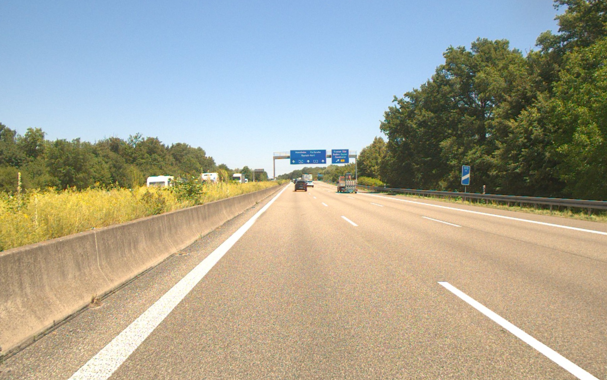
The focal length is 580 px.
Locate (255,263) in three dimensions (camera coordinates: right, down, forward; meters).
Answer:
(-0.91, 1.33, 10.88)

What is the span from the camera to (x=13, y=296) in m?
5.43

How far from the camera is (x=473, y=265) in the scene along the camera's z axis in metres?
10.9

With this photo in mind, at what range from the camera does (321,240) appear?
15.4m

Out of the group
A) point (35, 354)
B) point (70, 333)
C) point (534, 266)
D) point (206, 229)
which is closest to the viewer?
point (35, 354)

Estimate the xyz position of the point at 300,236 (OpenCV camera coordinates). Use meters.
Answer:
(-0.09, 1.27, 16.77)

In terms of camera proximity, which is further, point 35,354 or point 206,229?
point 206,229

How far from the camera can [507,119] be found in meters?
54.7

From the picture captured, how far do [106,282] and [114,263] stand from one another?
0.68 meters

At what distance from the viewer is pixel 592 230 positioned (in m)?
18.9

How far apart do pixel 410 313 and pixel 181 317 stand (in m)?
2.69

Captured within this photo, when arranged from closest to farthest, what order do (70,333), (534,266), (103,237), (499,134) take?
(70,333) < (103,237) < (534,266) < (499,134)

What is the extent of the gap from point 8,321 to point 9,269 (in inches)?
19.4

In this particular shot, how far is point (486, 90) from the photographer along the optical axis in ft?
203

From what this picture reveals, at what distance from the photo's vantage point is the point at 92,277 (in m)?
7.44

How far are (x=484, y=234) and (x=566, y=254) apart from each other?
4933 millimetres

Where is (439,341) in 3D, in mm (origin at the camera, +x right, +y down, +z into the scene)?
(1319, 1403, 5611)

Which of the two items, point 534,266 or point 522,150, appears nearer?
point 534,266

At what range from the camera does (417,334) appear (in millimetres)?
5903

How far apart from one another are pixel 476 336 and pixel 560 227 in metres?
16.1

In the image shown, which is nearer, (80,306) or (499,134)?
(80,306)

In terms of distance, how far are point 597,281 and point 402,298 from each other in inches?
143

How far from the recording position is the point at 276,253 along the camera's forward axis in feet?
41.1
